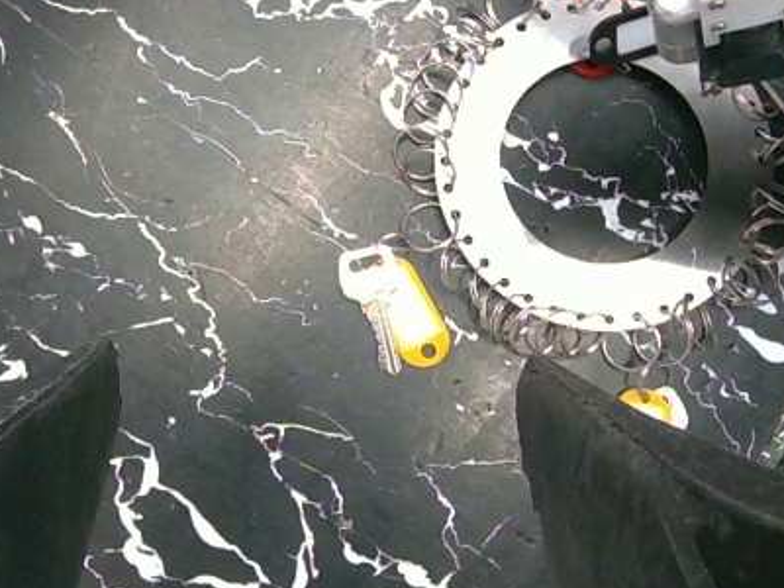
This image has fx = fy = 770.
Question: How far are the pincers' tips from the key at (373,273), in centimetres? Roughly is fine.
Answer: 17 cm

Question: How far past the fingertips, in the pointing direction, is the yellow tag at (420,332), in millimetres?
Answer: 103 mm

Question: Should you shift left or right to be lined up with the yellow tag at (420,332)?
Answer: right

